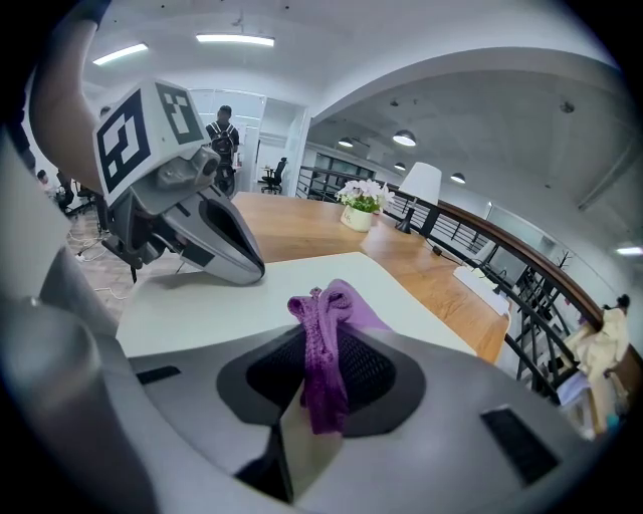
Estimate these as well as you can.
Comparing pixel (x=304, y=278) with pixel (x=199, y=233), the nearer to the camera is pixel (x=199, y=233).
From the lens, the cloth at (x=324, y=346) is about 9.4 cm away.
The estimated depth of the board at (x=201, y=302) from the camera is 11.2 cm.
